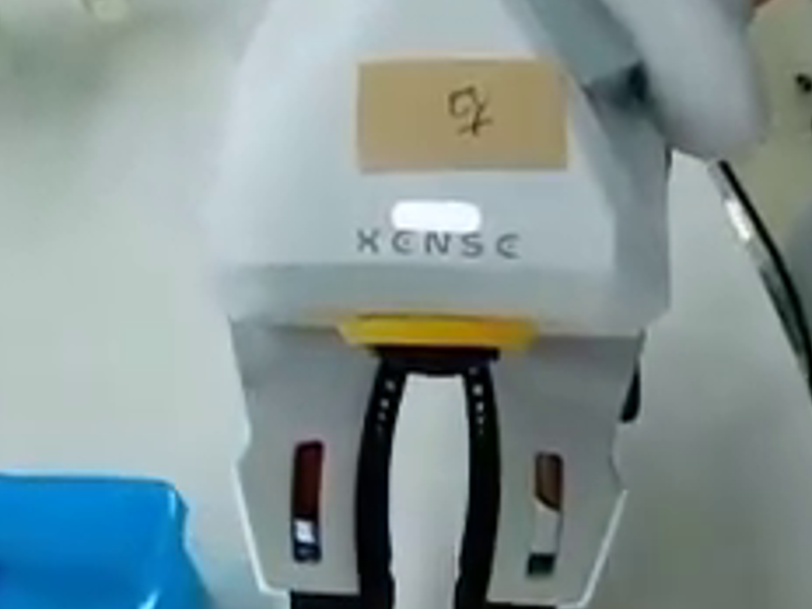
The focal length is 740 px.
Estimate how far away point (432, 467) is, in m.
0.284
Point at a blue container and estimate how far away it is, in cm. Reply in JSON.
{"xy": [5, 596], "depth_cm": 24.2}
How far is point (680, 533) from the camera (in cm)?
25.9
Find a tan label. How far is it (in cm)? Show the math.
Position in the image: (435, 113)
Edge pixels: (358, 115), (565, 115)
Size in the image = 565 - 358 = 207 px
Actual size ≈ 2.6 cm
Depth = focal length · actual size / size in the image = 740 · 2.6 / 207 = 9.3 cm
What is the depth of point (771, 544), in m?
0.252
